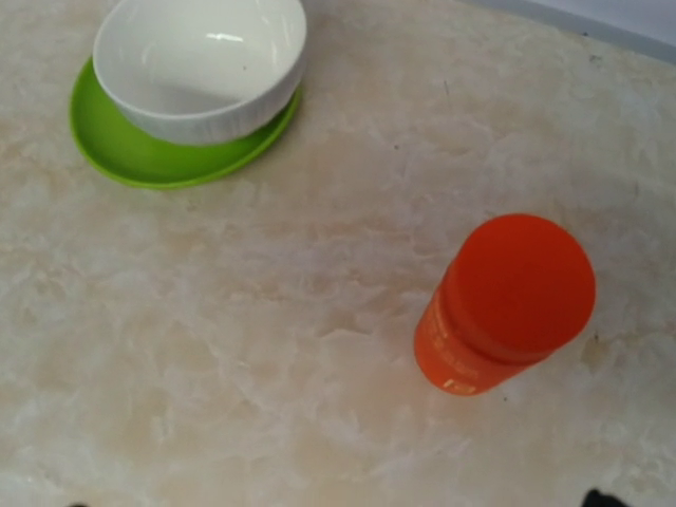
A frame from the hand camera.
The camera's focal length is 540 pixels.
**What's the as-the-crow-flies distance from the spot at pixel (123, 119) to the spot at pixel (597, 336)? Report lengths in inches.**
12 in.

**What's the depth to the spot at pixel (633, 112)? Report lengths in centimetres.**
34 cm.

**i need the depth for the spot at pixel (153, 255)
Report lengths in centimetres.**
30 cm.

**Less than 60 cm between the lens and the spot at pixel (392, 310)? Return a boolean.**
True

